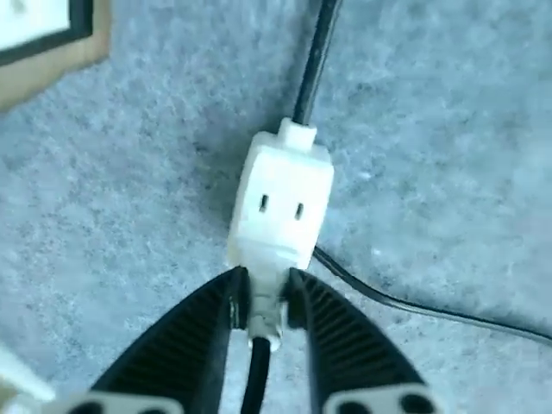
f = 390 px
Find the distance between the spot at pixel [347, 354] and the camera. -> 8.9 centimeters
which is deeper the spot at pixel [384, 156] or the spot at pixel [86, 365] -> the spot at pixel [86, 365]
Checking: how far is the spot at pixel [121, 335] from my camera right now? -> 17.2 centimeters
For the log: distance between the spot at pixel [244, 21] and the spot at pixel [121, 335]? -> 14.0 centimeters
